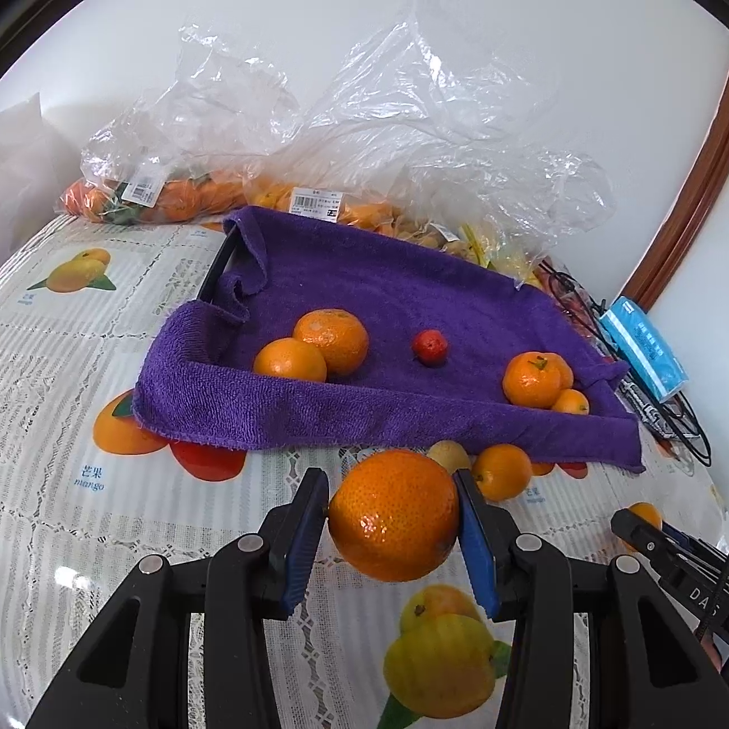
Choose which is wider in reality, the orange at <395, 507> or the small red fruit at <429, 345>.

orange

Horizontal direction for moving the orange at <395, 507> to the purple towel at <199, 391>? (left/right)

left

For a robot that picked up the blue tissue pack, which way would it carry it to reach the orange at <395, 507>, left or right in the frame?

left

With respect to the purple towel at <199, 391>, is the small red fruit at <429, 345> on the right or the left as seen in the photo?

right

